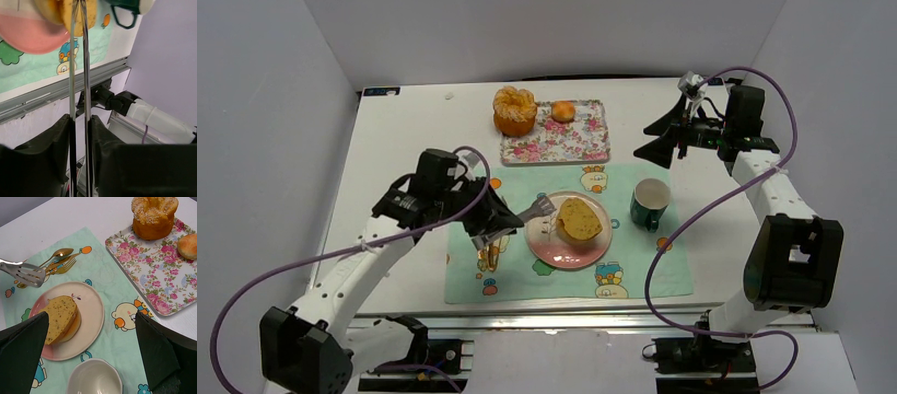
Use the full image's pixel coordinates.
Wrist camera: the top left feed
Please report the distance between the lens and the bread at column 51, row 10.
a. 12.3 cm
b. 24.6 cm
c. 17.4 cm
b. 24.6 cm
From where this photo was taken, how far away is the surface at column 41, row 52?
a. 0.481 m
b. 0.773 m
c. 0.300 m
c. 0.300 m
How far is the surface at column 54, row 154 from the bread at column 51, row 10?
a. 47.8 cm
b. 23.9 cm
b. 23.9 cm
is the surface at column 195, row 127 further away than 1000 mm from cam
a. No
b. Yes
a. No
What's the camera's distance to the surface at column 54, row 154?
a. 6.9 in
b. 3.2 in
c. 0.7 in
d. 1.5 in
b. 3.2 in
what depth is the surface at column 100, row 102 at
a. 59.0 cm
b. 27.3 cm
a. 59.0 cm
